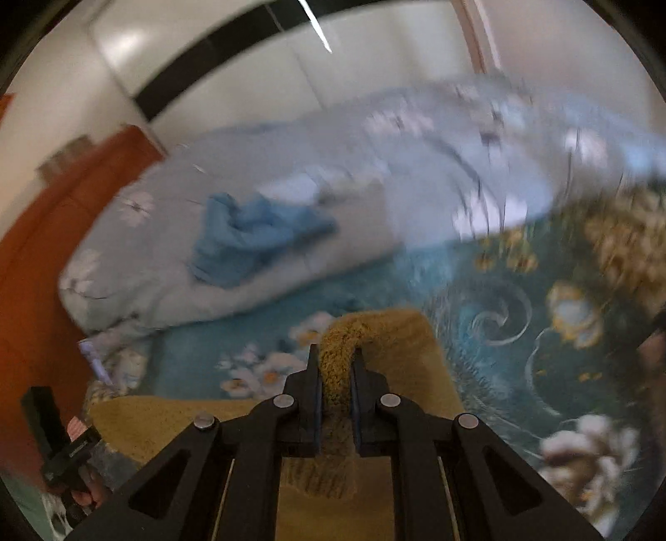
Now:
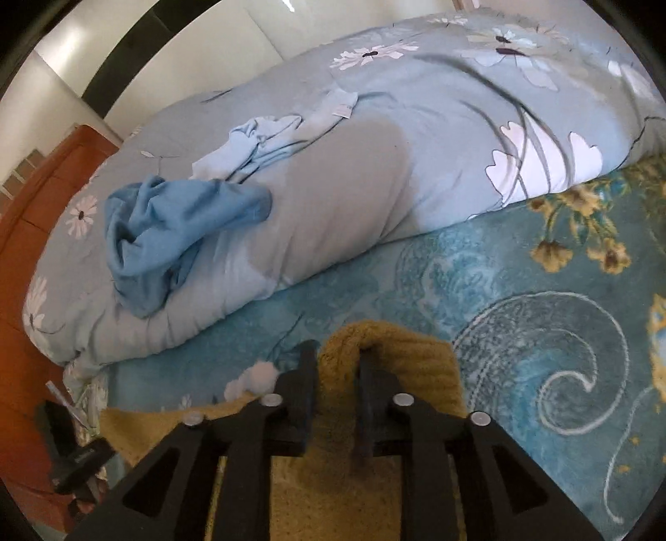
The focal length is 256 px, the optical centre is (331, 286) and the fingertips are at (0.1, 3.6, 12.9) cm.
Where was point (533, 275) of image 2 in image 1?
[472, 270]
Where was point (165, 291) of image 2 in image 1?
[252, 271]
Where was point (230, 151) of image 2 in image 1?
[301, 187]
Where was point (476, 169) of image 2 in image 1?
[447, 219]
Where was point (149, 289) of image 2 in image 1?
[241, 268]
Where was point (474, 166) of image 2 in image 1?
[446, 218]
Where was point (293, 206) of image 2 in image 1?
[350, 229]
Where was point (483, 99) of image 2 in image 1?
[460, 176]
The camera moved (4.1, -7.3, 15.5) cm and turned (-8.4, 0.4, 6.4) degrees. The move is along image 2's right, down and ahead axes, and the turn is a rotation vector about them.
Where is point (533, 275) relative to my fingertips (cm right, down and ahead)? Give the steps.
Same point in image 1: (472, 270)
Lens distortion: too large to triangulate
Estimated depth ≈ 12.3 cm
Right of the camera ≈ 12.7 cm
Down from the camera ≈ -0.7 cm
Offset = (right, down, depth) - fingertips = (12.7, -0.7, 12.3) - (0.1, 3.6, 12.9) = (12.6, -4.3, -0.6) cm
Between the fingers? no
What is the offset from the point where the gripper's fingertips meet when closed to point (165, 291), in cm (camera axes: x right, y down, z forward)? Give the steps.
Same point in image 1: (252, 271)
Lens distortion: too large to triangulate
Estimated depth ≈ 22.5 cm
Right of the camera ≈ -17.2 cm
Down from the camera ≈ 0.6 cm
Offset = (right, down, depth) - fingertips = (-17.2, 0.6, 22.5) - (0.1, 3.6, 12.9) = (-17.3, -3.0, 9.6) cm
Between the fingers? no
